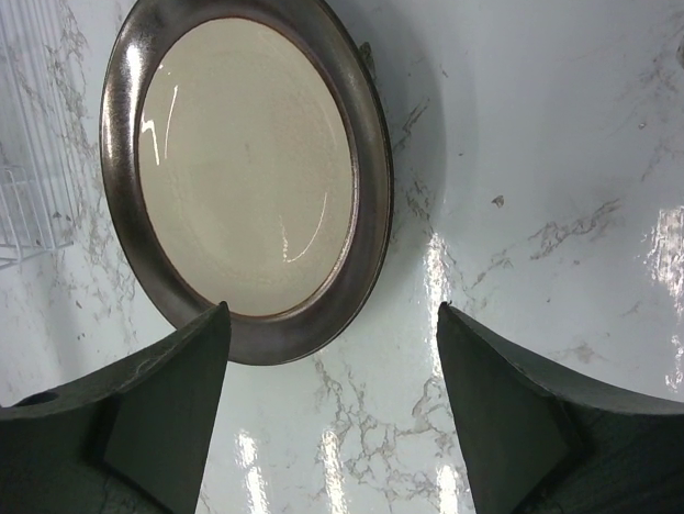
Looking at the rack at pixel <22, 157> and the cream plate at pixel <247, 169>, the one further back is the rack.
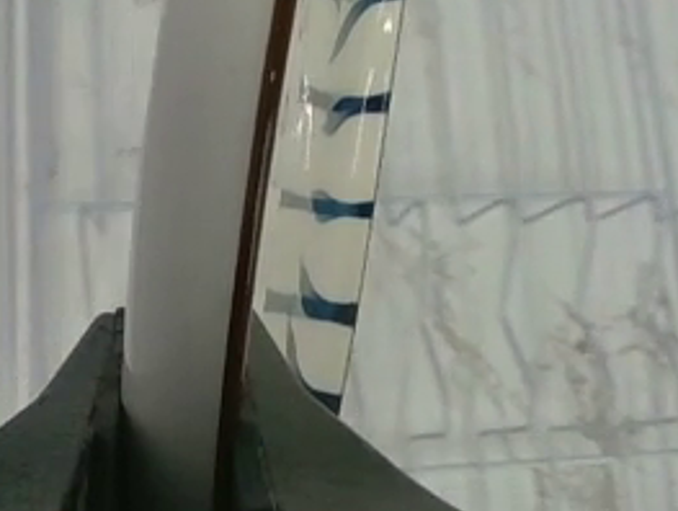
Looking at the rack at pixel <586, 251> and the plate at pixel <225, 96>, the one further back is the rack.
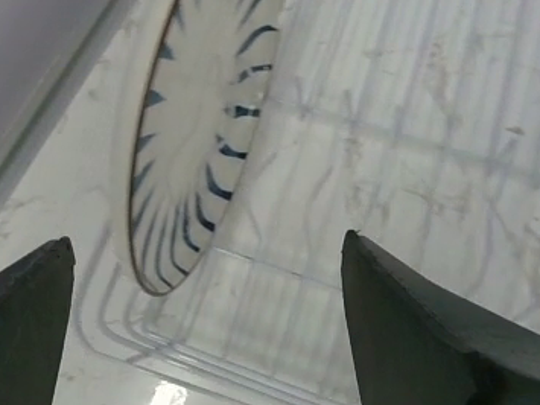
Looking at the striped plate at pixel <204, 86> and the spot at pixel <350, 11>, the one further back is the spot at pixel <350, 11>.
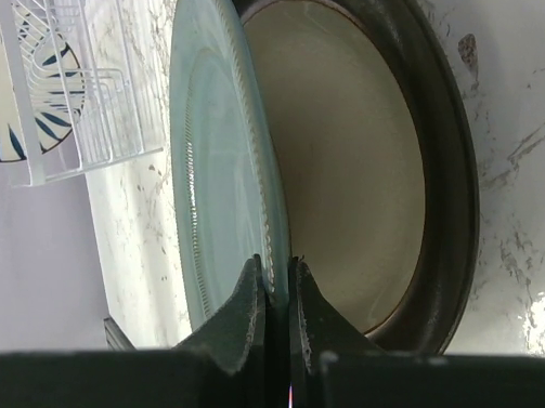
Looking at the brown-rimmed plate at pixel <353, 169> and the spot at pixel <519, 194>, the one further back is the brown-rimmed plate at pixel <353, 169>.
